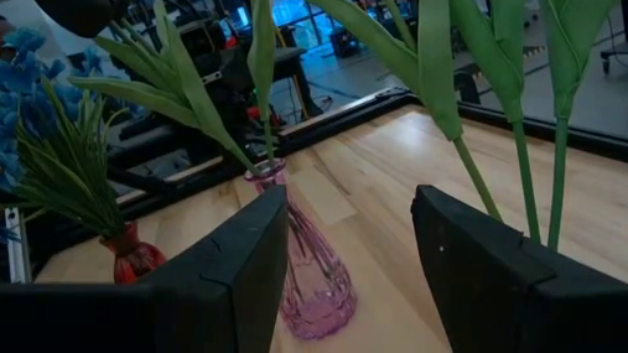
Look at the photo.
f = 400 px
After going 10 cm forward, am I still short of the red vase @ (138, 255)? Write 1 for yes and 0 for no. 1
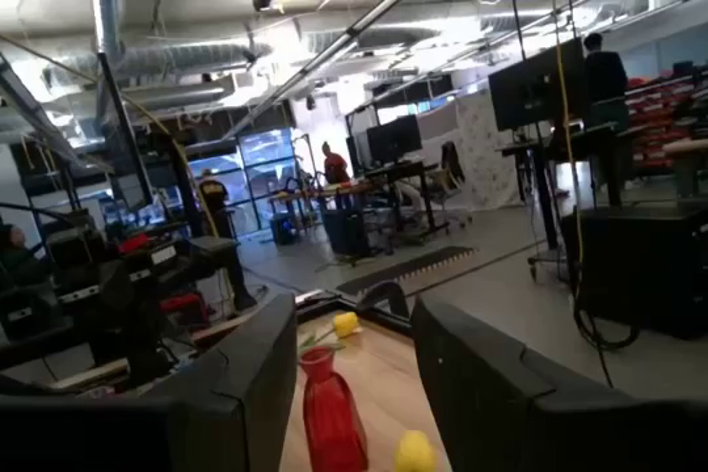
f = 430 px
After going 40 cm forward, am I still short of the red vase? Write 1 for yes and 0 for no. 0
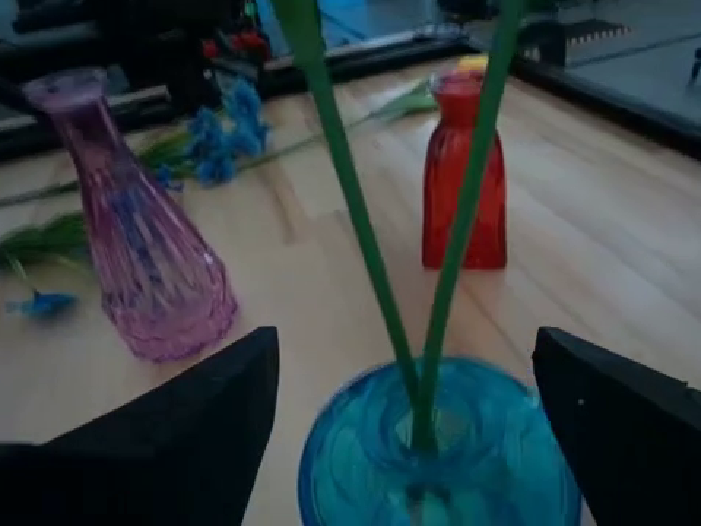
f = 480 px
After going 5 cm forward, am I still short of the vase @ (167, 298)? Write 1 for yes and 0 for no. 1
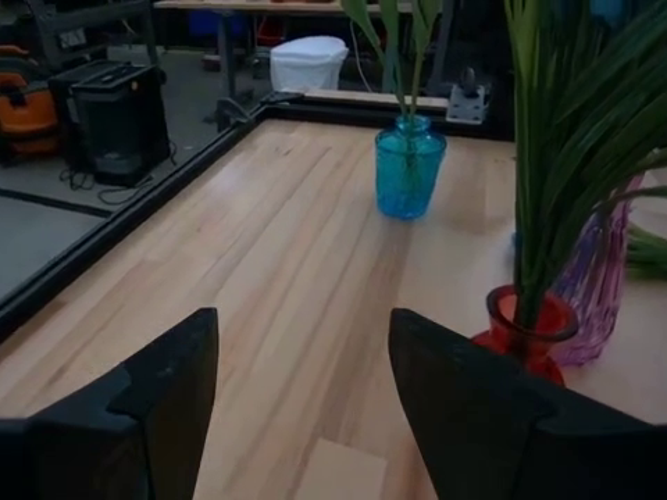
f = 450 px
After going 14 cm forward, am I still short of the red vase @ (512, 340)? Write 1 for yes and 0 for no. 0
